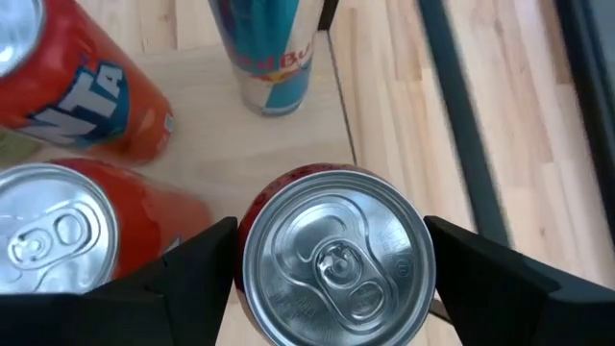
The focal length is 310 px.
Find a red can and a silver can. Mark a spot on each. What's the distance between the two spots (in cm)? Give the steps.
Red can: pixel (82, 101), depth ≈ 13.6 cm
Silver can: pixel (336, 284), depth ≈ 8.5 cm
Gap in the image plane ≈ 12.4 cm
Depth gap = 13.6 − 8.5 = 5.1 cm
Total distance = √(gap in the image plane² + depth gap²) = √(12.4² + 5.1²) = 13.4 cm
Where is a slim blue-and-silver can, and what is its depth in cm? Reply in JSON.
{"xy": [267, 28], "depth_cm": 13.5}
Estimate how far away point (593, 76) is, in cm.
29.7
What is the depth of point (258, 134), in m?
0.237
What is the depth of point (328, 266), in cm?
8.6
